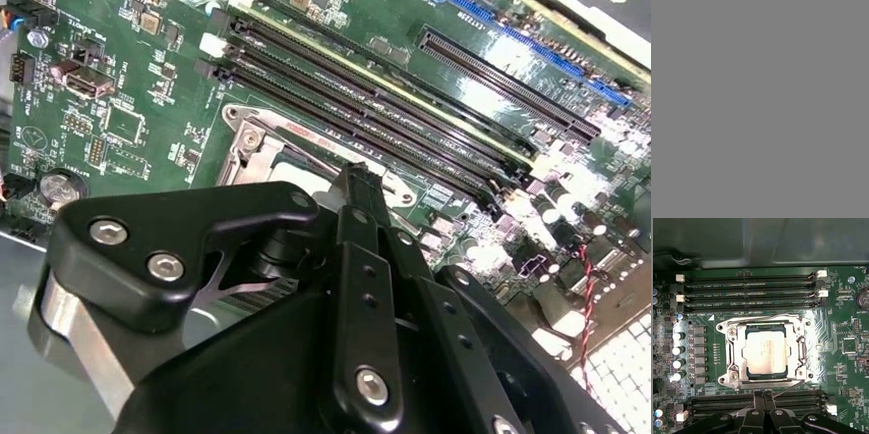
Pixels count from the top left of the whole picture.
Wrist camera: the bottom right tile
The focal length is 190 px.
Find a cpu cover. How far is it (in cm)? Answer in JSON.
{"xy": [735, 358], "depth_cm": 19.4}
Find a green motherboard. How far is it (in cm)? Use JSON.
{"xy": [854, 347], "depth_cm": 20.5}
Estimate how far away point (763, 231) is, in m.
0.137
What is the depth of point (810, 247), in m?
0.167
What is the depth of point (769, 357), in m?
0.194
